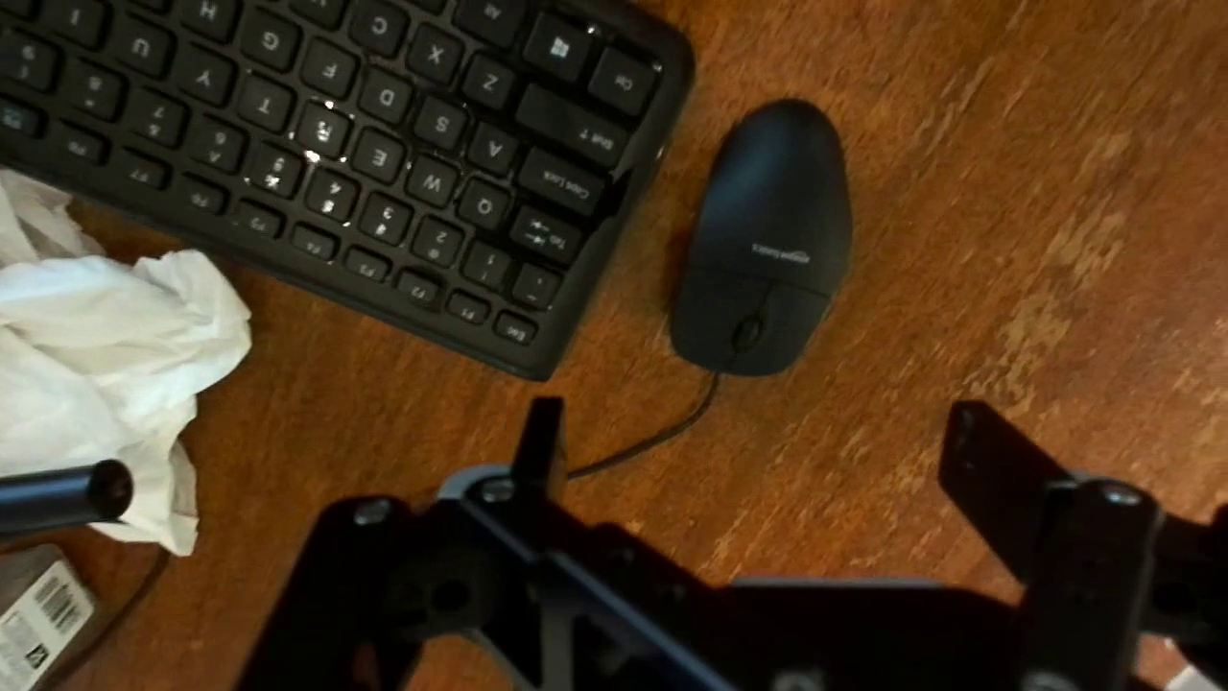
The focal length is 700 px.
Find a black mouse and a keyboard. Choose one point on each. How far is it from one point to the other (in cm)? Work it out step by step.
Black mouse: at (767, 240), depth: about 24.9 cm
Keyboard: at (384, 144), depth: about 23.5 cm
Offset across the image: about 13.4 cm
Depth offset = 24.9 - 23.5 = 1.4 cm
Total distance = sqrt(offset across the image^2 + depth offset^2) = sqrt(13.4^2 + 1.4^2) = 13.5 cm
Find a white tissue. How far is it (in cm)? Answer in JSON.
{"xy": [106, 356], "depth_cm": 26.0}
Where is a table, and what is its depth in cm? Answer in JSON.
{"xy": [1102, 172], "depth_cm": 28.4}
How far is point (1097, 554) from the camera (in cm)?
9.4
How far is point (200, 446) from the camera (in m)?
0.297
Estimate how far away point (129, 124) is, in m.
0.224
